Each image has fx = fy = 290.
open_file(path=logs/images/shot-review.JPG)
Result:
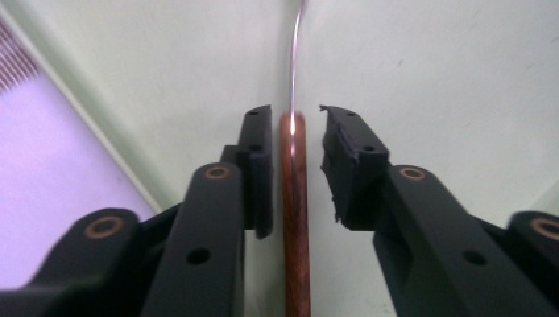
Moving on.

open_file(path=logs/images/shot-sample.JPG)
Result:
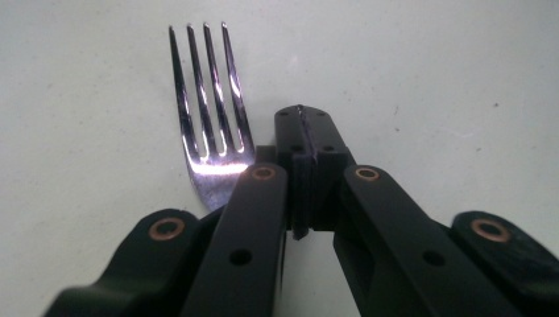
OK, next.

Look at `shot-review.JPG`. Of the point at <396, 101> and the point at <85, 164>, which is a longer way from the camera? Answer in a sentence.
That would be the point at <396, 101>.
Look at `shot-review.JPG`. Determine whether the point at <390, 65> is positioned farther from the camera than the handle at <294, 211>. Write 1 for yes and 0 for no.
1
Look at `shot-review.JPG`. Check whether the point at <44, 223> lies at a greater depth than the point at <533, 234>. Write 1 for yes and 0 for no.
1
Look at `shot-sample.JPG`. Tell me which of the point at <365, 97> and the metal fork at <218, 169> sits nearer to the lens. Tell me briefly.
Going with the metal fork at <218, 169>.
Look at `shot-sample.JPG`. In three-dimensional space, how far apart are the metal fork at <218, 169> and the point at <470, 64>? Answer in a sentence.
It's about 12.9 cm.
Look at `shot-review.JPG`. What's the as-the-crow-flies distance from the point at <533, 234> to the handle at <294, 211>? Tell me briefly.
roughly 7.3 cm
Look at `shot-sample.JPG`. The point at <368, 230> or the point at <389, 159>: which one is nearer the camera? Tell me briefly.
The point at <368, 230>, by the look of it.
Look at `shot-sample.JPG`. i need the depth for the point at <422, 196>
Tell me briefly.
Approximately 12.0 cm.
